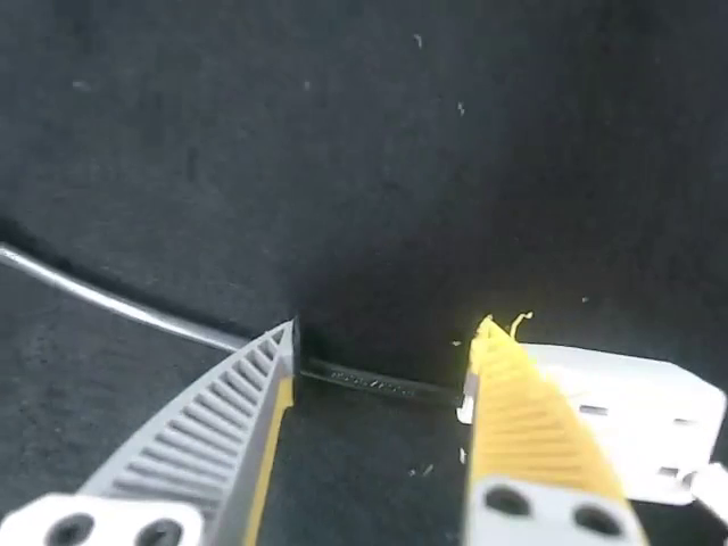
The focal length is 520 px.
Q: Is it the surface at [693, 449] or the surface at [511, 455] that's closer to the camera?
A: surface at [511, 455]
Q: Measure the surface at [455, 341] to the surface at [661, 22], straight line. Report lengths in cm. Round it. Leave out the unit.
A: 9
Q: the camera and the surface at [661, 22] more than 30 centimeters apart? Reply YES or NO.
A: NO
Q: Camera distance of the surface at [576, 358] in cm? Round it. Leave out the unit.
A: 12
